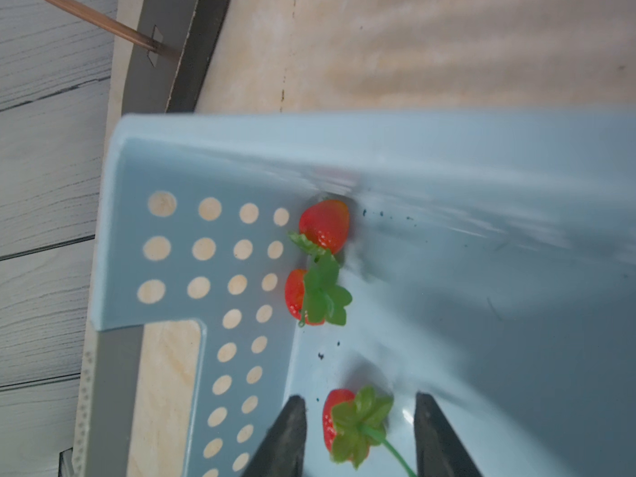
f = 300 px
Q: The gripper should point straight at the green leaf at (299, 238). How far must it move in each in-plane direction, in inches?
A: left 1.1 and up 0.9
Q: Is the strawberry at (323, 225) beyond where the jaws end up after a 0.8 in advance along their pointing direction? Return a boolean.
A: true
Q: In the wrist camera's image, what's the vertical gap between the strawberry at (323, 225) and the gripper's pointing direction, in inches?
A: up 1.2
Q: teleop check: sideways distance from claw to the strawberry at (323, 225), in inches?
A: left 0.7
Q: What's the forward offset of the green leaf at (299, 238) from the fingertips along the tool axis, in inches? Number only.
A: 2.0
